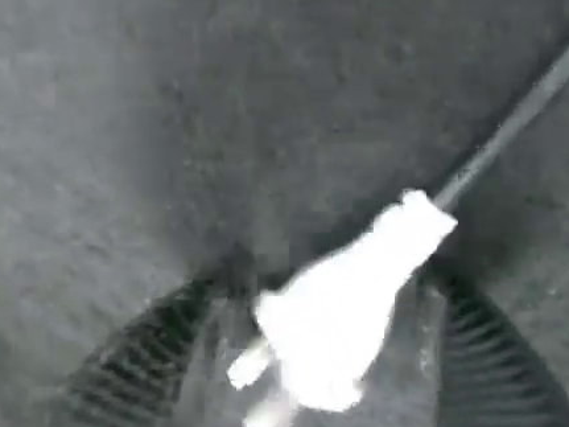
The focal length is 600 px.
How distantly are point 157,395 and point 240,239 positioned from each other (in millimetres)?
34

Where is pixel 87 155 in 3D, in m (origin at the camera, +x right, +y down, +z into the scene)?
(-0.035, -0.010, 0.107)

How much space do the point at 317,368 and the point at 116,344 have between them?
37 millimetres

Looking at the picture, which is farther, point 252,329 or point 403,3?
point 252,329

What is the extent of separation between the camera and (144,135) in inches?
4.12

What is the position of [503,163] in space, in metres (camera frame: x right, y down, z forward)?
(0.038, -0.009, 0.105)

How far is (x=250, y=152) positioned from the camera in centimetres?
10.6

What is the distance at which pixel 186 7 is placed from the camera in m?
0.093

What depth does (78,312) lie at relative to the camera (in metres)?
0.125

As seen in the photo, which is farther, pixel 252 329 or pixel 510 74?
pixel 252 329

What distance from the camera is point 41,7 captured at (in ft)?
0.309

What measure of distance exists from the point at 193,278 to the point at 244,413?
0.127 feet

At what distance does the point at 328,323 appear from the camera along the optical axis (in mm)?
110

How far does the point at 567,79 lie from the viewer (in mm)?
97

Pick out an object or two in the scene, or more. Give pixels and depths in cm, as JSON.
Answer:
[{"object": "white two-prong plug", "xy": [345, 298], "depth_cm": 10.9}]

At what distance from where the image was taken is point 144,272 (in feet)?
0.391

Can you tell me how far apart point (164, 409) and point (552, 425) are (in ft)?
0.185
